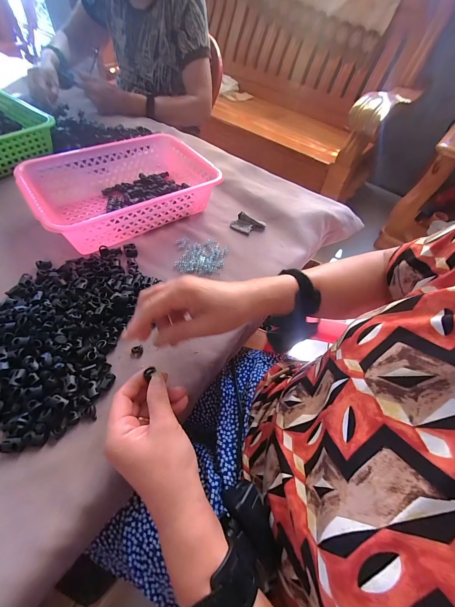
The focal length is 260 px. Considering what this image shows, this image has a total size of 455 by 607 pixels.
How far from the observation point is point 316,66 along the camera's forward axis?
156.4cm

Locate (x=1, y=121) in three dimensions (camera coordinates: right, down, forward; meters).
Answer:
(-0.523, -0.423, 0.614)

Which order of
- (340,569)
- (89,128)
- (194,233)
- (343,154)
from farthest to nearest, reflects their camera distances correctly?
1. (343,154)
2. (89,128)
3. (194,233)
4. (340,569)

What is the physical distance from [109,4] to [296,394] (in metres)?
1.275

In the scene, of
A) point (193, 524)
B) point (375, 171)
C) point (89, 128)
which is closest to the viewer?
point (193, 524)

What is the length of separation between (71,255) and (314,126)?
63.56 inches

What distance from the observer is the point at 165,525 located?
0.204m

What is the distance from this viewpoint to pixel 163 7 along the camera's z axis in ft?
2.532

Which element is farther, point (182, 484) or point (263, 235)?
point (263, 235)

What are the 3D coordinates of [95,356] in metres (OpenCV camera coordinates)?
(-0.160, 0.064, 0.320)

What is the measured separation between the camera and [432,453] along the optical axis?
159 millimetres

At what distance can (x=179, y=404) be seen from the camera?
28.6 cm

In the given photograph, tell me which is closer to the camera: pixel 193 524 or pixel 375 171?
pixel 193 524

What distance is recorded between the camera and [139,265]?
0.430m

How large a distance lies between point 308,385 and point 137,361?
0.210 metres

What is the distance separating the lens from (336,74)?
4.404 feet

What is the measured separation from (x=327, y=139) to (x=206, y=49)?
85.0 cm

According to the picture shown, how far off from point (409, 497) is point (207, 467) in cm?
26.8

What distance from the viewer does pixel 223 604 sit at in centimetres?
18.6

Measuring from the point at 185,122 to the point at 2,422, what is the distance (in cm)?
91.0

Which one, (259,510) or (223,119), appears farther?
(223,119)

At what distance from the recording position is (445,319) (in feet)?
0.614

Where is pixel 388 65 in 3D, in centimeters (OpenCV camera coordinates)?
(83.6, -123.8, 137.6)
